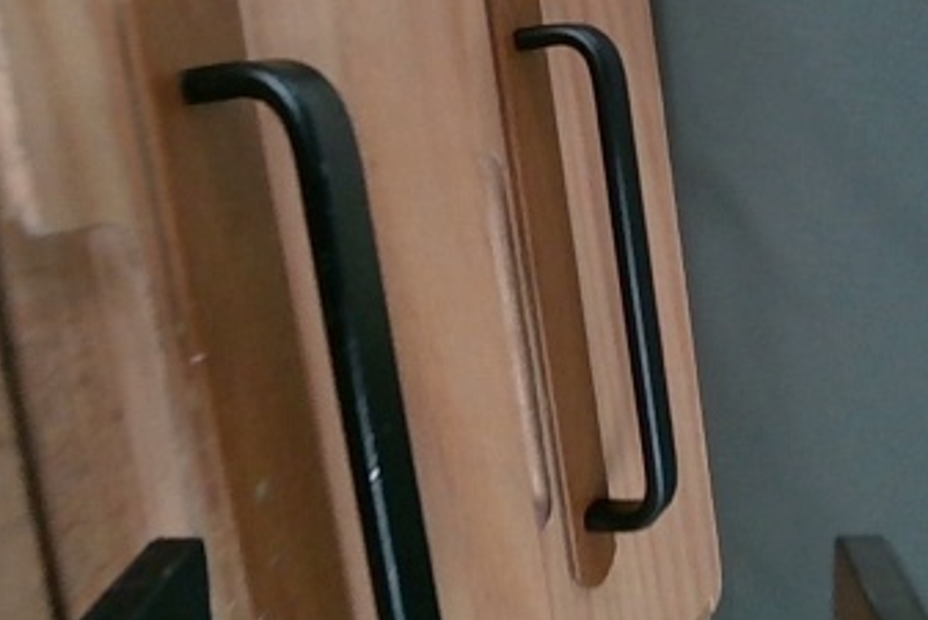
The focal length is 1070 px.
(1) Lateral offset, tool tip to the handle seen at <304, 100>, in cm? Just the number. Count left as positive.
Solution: +4.2
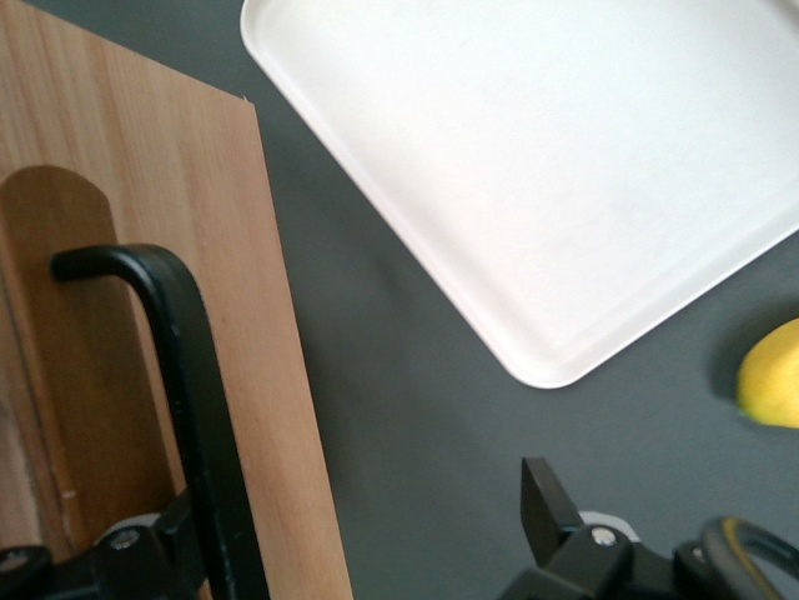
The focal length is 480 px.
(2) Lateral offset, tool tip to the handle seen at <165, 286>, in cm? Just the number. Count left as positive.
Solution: +4.7
